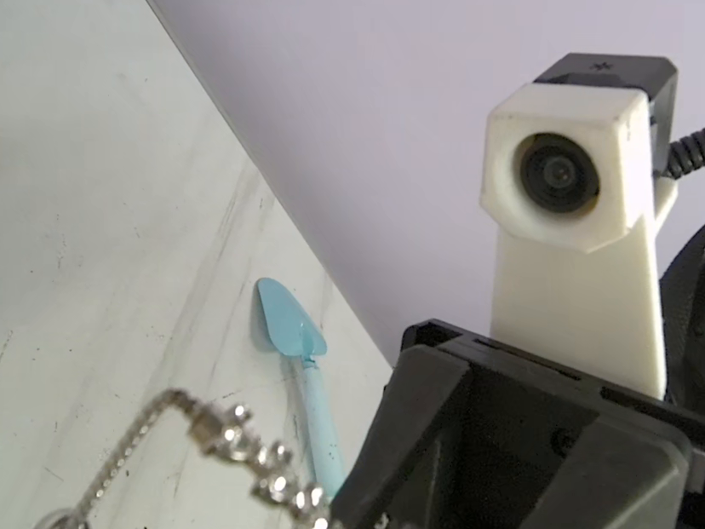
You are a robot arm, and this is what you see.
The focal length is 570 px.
Can you tell how far the spot at pixel (370, 466) is from the camera in cm? Roughly is fine.
Answer: 14
what is distance of the spot at pixel (220, 366) to the camera
Give it in cm. Roughly is fine.
Answer: 49
Distance of the spot at pixel (210, 343) from the lens in cm? Roughly is fine.
Answer: 49
the spot at pixel (500, 112) further from lens than the spot at pixel (52, 71)
(Y/N)
Answer: N.
Looking at this photo, what's the depth of the spot at pixel (47, 210) in cm? Roughly is fine.
Answer: 43
Report the point-to-point distance between the spot at pixel (305, 126) and the spot at pixel (500, 112). Give it in cm. Roughly is fine.
Answer: 57
